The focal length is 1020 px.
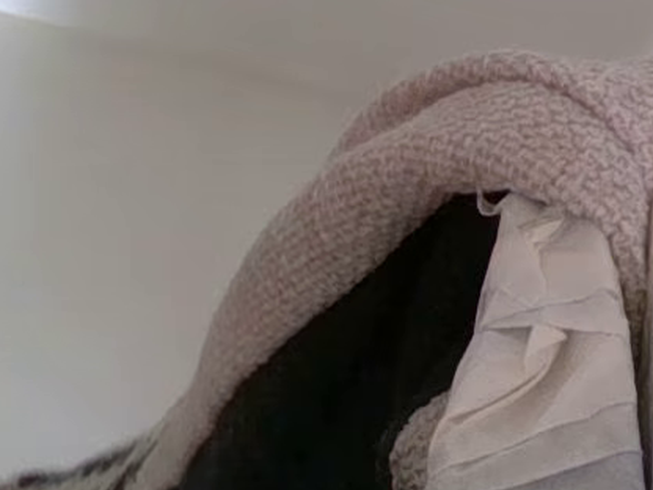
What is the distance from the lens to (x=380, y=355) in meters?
0.128

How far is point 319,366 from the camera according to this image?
0.129 m

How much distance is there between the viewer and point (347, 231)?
0.127 meters

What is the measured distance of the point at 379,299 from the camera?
0.423ft

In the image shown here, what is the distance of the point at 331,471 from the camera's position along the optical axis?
5.08 inches

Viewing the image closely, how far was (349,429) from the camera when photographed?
12.9 centimetres

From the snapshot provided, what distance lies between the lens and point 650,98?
11.9cm

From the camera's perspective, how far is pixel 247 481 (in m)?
0.129
